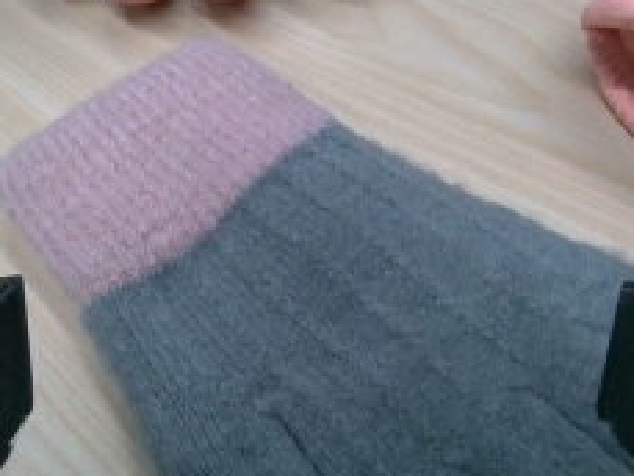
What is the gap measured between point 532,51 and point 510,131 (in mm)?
38

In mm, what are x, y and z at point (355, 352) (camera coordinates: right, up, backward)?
(9, -27, -140)

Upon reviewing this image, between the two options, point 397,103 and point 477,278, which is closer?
point 477,278

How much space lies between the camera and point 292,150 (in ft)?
0.56

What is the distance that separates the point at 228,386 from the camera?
13.5cm

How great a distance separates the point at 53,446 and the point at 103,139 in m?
0.08

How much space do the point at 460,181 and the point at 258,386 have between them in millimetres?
80

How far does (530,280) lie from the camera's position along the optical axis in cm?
15.1

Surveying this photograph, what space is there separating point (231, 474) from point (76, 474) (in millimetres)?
33

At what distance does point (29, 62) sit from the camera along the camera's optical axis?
0.20 metres

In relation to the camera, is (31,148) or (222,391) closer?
(222,391)

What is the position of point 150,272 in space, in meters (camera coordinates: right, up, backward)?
(-0.042, -0.009, -0.150)

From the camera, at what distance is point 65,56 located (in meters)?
0.20

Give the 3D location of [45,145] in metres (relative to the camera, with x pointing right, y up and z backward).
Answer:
(-0.078, 0.027, -0.165)

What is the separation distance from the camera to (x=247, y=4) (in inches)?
8.47

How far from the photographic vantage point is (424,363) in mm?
139

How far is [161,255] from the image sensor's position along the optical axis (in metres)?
0.15

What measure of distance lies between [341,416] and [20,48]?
0.17m

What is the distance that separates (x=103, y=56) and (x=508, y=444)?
16.8cm

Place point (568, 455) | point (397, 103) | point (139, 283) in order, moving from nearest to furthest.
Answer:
point (568, 455), point (139, 283), point (397, 103)

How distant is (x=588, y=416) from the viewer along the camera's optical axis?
132 mm

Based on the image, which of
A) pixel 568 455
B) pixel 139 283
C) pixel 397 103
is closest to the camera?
pixel 568 455
